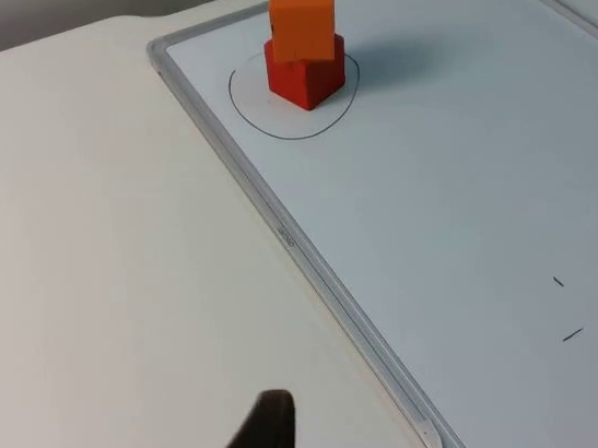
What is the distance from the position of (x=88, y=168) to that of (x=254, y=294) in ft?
0.653

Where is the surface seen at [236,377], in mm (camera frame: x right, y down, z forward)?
(-40, 99, 429)

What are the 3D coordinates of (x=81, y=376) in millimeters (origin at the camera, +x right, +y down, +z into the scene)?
(-140, 99, 438)

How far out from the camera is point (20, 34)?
2.469 ft

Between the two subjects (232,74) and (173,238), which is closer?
(173,238)

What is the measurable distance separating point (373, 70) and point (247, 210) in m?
0.202

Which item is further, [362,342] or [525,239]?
[525,239]

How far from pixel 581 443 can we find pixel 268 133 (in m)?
0.342

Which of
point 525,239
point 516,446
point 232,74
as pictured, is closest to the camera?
point 516,446

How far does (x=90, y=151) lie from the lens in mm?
586

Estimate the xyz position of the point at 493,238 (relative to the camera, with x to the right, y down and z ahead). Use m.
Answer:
(0.142, 0.011, 0.487)

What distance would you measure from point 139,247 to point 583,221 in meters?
0.331

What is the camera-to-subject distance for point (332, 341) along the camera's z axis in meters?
0.442

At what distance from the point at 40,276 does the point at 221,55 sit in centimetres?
28.5

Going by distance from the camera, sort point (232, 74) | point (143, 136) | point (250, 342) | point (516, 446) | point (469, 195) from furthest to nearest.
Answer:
point (232, 74) → point (143, 136) → point (469, 195) → point (250, 342) → point (516, 446)

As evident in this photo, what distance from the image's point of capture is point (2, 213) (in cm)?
54.2

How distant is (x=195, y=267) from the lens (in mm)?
493

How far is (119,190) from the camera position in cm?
55.1

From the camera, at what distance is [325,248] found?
492mm

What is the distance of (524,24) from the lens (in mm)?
669

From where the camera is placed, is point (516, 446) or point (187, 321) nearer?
point (516, 446)

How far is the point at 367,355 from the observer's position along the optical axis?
432 mm

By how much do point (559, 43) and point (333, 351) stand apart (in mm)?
400
